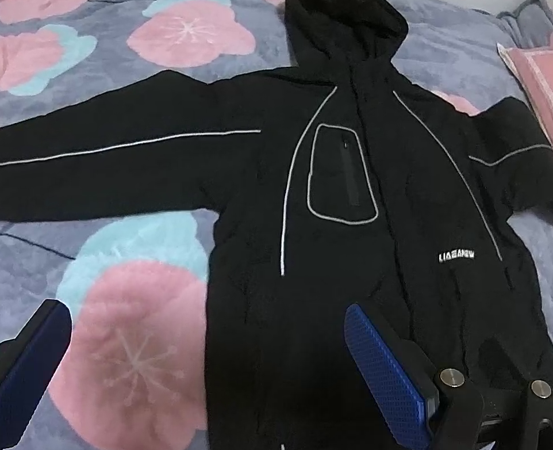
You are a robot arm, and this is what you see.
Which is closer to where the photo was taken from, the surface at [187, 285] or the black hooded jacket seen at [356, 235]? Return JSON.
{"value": "surface at [187, 285]"}
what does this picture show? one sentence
A gripper's view of a black hooded jacket spread out on a flowery blanket.
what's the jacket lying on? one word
Blanket
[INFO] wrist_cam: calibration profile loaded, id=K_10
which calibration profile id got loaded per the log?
K_10
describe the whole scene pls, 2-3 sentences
A black hooded jacket with pale piping is laid out on a grey blanket patterned with big pink and blue flowers. One sleeve stretches out to the left, and there's a zipped pocket on the chest. The gripper's dark fingers with blue pads show at the bottom of the frame.
